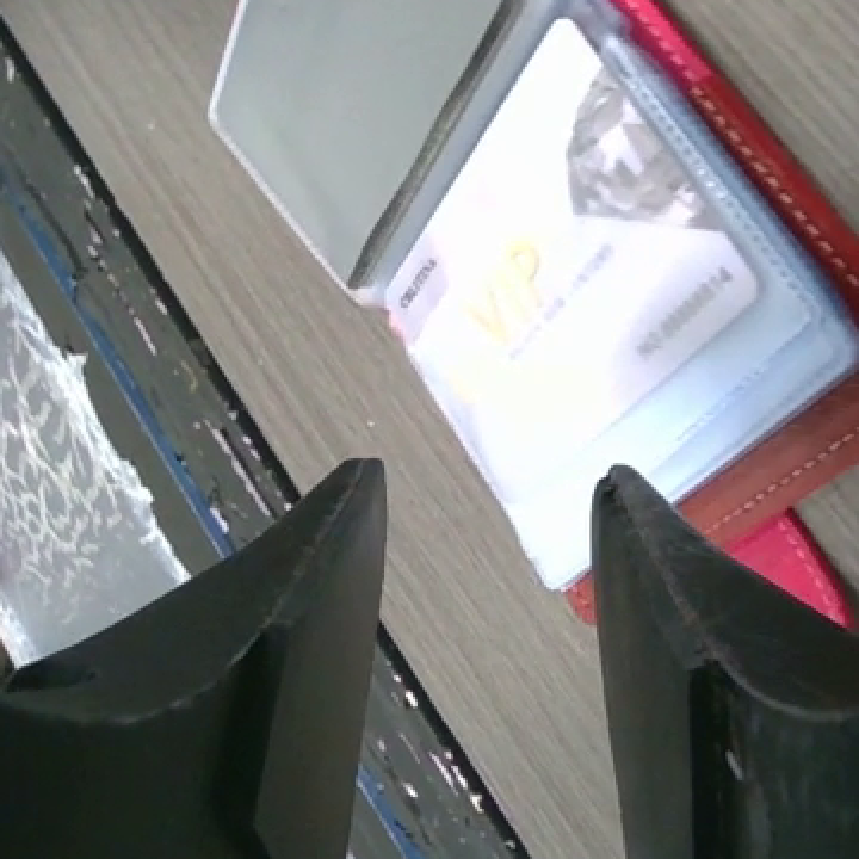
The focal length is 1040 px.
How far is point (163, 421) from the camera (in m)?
0.37
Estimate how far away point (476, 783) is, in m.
0.29
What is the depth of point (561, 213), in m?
0.17
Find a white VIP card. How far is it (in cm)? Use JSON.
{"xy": [576, 275], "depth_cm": 17.6}
